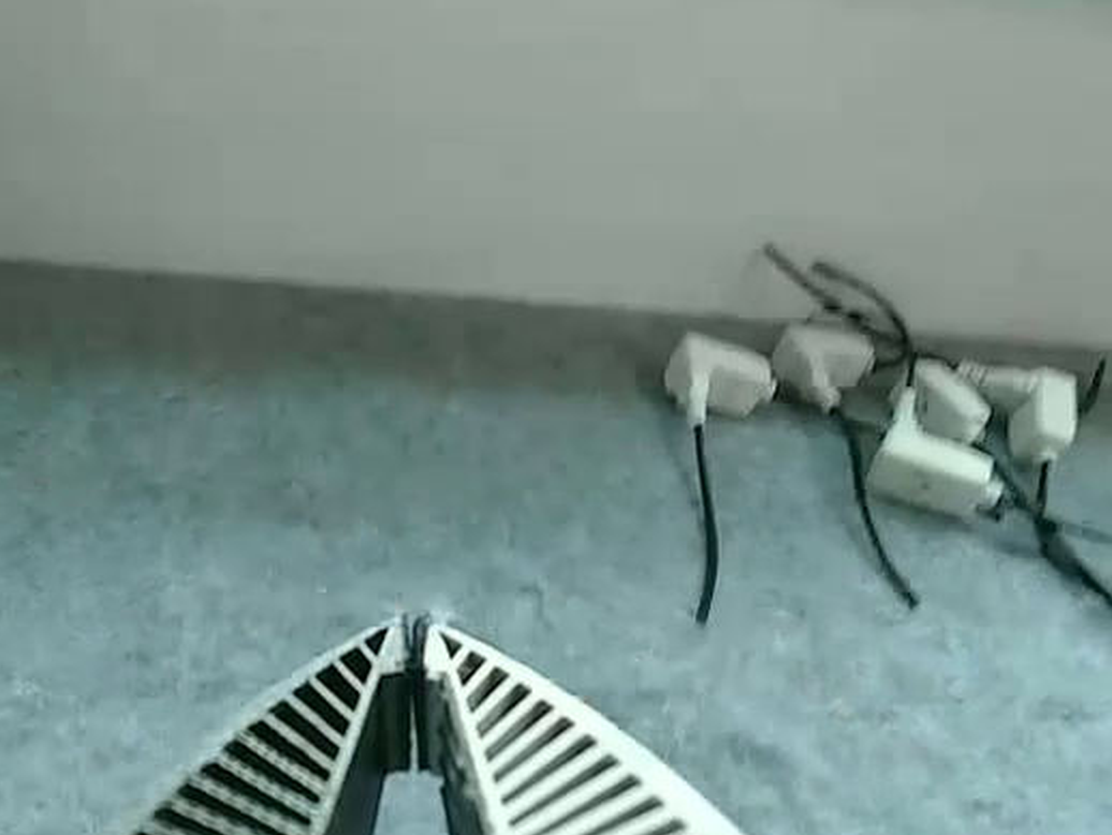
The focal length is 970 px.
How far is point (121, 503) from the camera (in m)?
0.38
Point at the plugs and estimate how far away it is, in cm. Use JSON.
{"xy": [930, 471], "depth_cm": 45.9}
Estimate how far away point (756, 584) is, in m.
0.40
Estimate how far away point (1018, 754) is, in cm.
35.6
